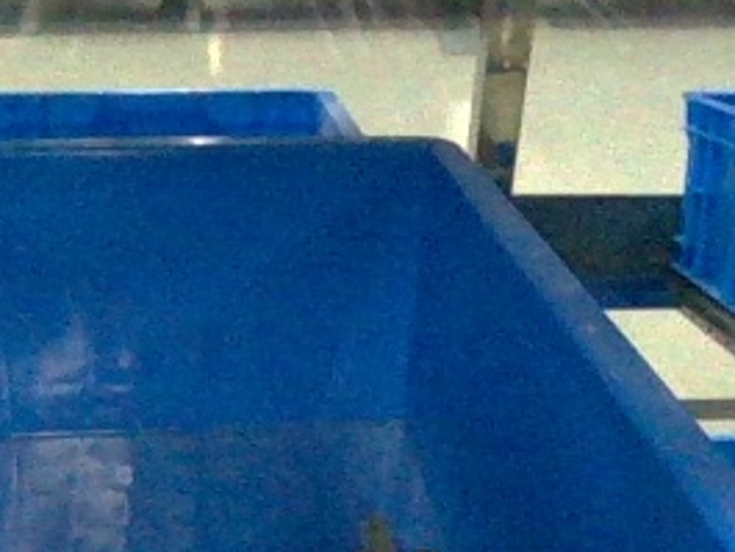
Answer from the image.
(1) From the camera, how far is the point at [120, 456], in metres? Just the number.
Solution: 0.604
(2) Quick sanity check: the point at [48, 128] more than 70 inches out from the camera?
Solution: No
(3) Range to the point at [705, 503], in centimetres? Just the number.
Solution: 28.7
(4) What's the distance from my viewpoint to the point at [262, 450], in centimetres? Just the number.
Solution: 61.5
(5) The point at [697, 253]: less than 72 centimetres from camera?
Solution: No
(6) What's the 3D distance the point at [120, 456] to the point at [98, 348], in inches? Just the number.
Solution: 2.4
